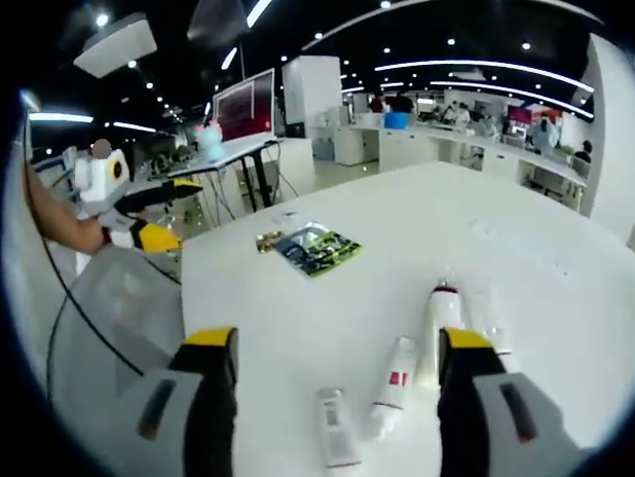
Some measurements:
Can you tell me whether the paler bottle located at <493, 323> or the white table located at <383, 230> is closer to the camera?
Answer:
the paler bottle
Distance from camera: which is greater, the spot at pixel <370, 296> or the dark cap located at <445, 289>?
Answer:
the spot at pixel <370, 296>
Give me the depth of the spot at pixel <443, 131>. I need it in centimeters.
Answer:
271.7cm
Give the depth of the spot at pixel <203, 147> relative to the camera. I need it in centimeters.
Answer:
47.0cm
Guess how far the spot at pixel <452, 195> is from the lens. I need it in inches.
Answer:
21.7in
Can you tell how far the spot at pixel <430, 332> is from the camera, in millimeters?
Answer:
193mm
